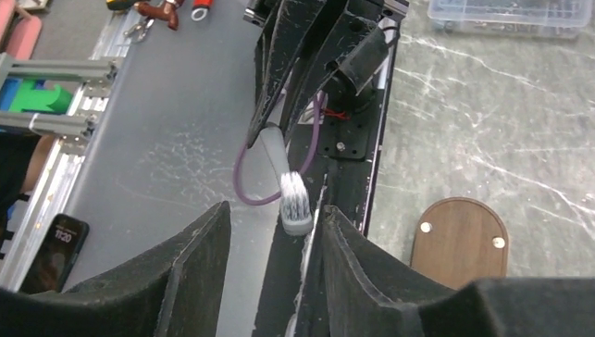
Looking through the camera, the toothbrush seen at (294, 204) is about 13.6 cm away.
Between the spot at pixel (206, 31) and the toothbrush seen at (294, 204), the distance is 67.2 cm.
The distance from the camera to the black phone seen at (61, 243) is 63.7 cm.
